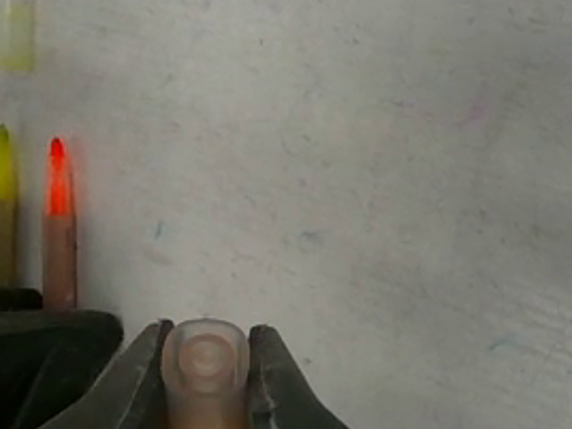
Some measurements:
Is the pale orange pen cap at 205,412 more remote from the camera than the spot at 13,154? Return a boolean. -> False
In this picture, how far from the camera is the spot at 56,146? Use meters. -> 0.288 metres.
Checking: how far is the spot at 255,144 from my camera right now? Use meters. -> 0.250 metres.
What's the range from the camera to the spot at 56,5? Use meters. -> 0.279 metres.
